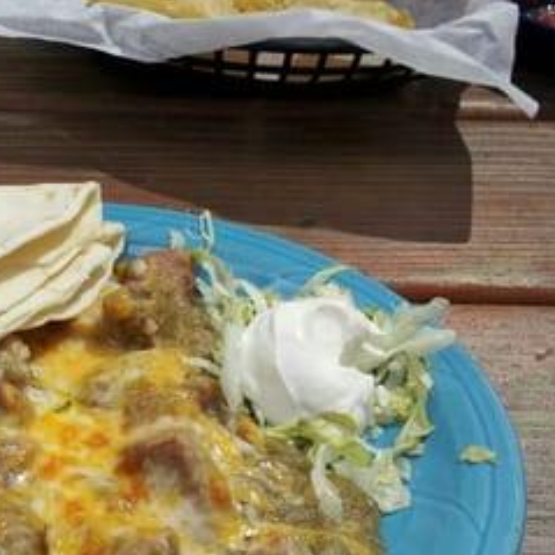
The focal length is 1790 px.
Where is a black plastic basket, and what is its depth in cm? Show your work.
Location: (298, 66)
Opposite edges: (170, 63), (414, 73)
Span in pixels = √((414 − 170)² + (73 − 63)²) = 244 px
True span ≈ 10.5 cm
Distance from the camera = focal length × true span ÷ span in pixels = 1790 × 10.5 ÷ 244 = 77.0 cm
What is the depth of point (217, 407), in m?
0.585
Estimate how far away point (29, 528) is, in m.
0.524
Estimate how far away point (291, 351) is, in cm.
59.7
